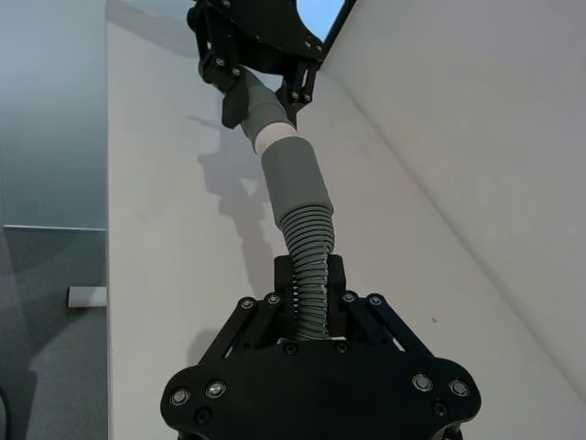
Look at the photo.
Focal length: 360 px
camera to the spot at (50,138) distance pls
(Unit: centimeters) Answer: It's 89.7 centimeters away.
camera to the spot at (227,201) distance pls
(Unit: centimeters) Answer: It's 37.6 centimeters away.
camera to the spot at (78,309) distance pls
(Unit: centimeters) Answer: It's 99.3 centimeters away.
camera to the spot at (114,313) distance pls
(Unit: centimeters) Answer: It's 26.3 centimeters away.
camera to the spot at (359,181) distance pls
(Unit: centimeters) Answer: It's 53.3 centimeters away.
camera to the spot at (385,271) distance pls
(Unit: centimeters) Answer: It's 41.8 centimeters away.
